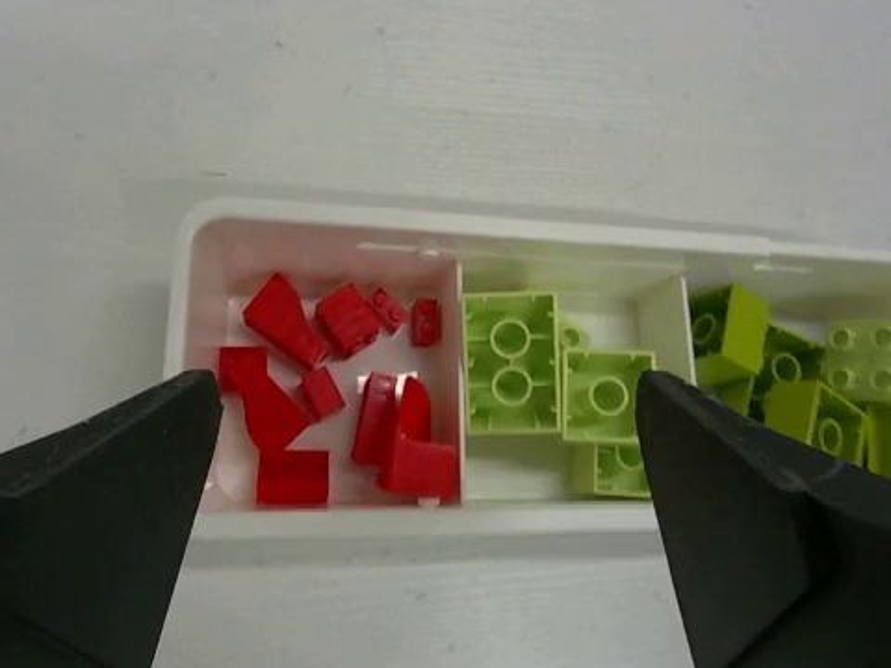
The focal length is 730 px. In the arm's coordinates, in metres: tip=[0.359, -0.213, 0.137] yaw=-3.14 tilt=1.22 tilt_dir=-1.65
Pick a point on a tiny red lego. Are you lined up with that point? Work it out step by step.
Tiny red lego: pixel (271, 314)
Where the gripper would land if it went straight down: (388, 441)
Error right in the picture ~ -0.039 m
Error up in the picture ~ 0.047 m
Picture right, in the arm's axes = (cos(yaw), sin(yaw)) = (cos(-3.14), sin(-3.14)) = (-1.000, -0.002)
Picture up, in the arm's axes = (-sin(yaw), cos(yaw)) = (0.002, -1.000)
Move = error right * picture right + error up * picture up = -0.039 * (-1.000, -0.002) + 0.047 * (0.002, -1.000) = (0.039, -0.047) m
Target = tip + move = (0.359, -0.213) + (0.039, -0.047) = (0.398, -0.260) m
Length of the move = sqrt(0.039**2 + (-0.047)**2) = 0.061 m
Lined up (within 0.02 m)? 0.061 >= 0.02, so no
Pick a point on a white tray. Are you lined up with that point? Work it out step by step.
White tray: pixel (622, 279)
Where the gripper would land if it went straight down: (388, 441)
Error right in the picture ~ 0.089 m
Error up in the picture ~ 0.065 m
Picture right, in the arm's axes = (cos(yaw), sin(yaw)) = (cos(-3.14), sin(-3.14)) = (-1.000, -0.002)
Picture up, in the arm's axes = (-sin(yaw), cos(yaw)) = (0.002, -1.000)
Move = error right * picture right + error up * picture up = 0.089 * (-1.000, -0.002) + 0.065 * (0.002, -1.000) = (-0.089, -0.065) m
Target = tip + move = (0.359, -0.213) + (-0.089, -0.065) = (0.270, -0.278) m
Length of the move = sqrt((-0.089)**2 + (-0.065)**2) = 0.110 m
Lined up (within 0.02 m)? 0.110 >= 0.02, so no
